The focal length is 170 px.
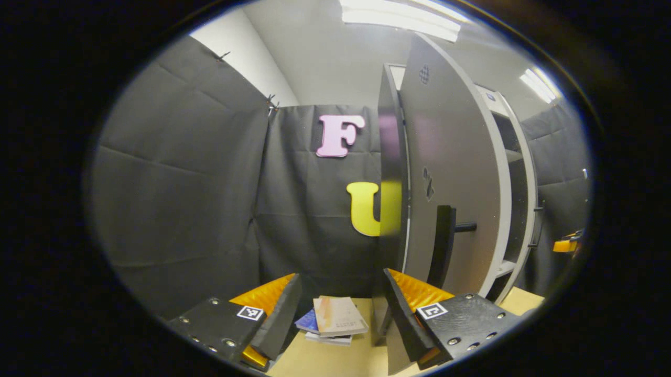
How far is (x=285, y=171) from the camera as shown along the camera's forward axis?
922 mm

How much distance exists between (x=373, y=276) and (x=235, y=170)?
0.977 metres

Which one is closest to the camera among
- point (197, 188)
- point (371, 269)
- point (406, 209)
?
point (406, 209)

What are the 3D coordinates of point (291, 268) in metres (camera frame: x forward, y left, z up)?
(0.806, 0.247, -0.490)

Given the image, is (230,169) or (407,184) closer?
(407,184)

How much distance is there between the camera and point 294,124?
994 millimetres

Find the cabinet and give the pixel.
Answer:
[516,173]

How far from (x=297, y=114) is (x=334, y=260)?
3.496 ft

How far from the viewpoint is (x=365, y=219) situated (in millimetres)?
865

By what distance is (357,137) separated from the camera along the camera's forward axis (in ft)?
3.187

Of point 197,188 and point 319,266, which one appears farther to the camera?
point 319,266

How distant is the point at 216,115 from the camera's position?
563 millimetres

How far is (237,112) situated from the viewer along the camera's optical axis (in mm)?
701

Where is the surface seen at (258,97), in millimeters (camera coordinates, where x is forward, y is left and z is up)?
(858, 511, 696)

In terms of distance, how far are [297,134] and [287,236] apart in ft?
2.278

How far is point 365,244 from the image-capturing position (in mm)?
845

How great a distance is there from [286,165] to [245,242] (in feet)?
1.777

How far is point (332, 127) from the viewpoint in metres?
0.987
